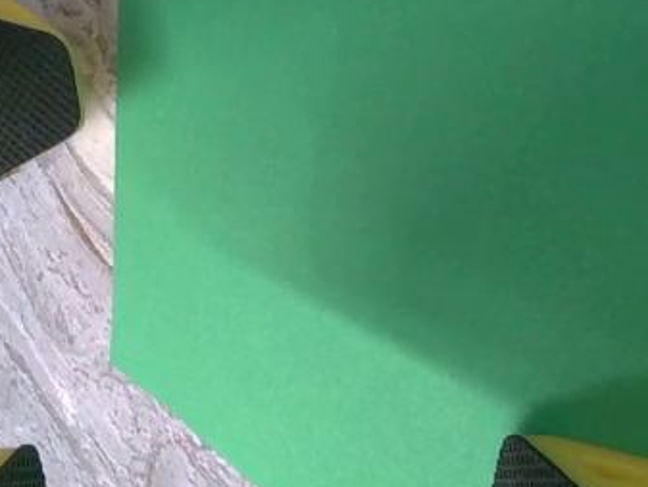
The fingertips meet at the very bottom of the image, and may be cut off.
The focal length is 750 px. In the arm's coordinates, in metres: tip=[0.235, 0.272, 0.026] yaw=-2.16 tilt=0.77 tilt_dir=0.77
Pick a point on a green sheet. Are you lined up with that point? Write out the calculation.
Green sheet: at (491, 4)
Going straight down, the gripper lands at: (373, 403)
Gap right in the picture: about 0.015 m
Gap up in the picture: about 0.056 m
Picture right, in the arm's axes = (cos(yaw), sin(yaw)) = (cos(-2.16), sin(-2.16)) = (-0.556, -0.831)
Picture up, in the arm's axes = (-sin(yaw), cos(yaw)) = (0.831, -0.556)
Move = gap right * picture right + gap up * picture up = 0.015 * (-0.556, -0.831) + 0.056 * (0.831, -0.556) = (0.038, -0.044) m
New position = tip + move = (0.235, 0.272) + (0.038, -0.044) = (0.273, 0.228) m
Length of the move = sqrt(0.038^2 + (-0.044)^2) = 0.058 m
Lined up (within 0.02 m)? 0.058 >= 0.02, so no
